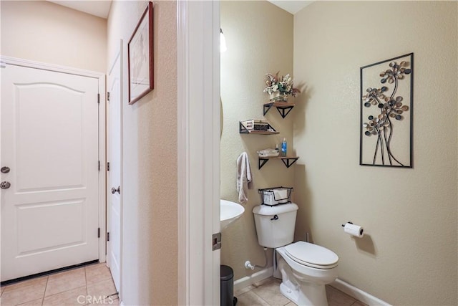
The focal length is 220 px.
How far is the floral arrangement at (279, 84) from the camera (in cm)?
211.9
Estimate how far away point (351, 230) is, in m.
1.813
